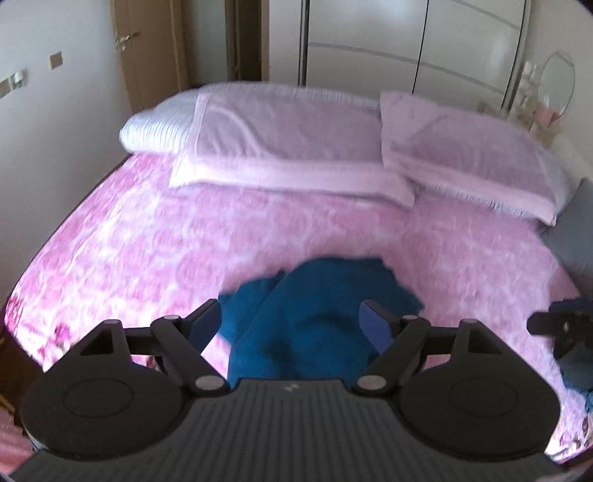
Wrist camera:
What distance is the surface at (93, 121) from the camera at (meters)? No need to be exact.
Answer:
1.36 m
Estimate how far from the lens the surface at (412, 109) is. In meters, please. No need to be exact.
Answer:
0.83 m
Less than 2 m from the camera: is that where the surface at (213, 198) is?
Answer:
yes
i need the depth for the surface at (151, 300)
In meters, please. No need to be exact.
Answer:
0.54 m
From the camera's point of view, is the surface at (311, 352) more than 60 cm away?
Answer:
no
